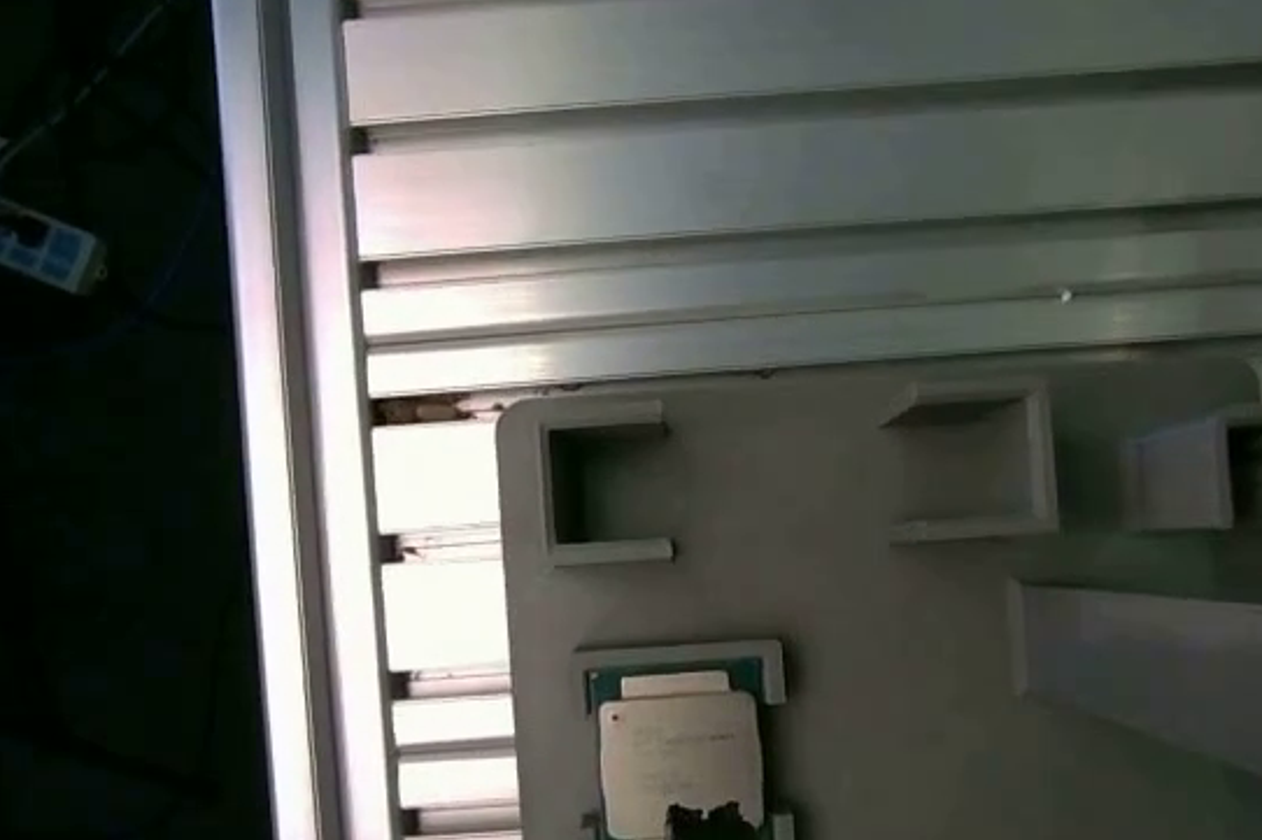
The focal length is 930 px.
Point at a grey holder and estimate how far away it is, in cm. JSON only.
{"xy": [979, 436], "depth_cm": 25.7}
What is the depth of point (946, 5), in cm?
26.5
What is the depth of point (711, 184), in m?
0.27
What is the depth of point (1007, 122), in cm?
26.5
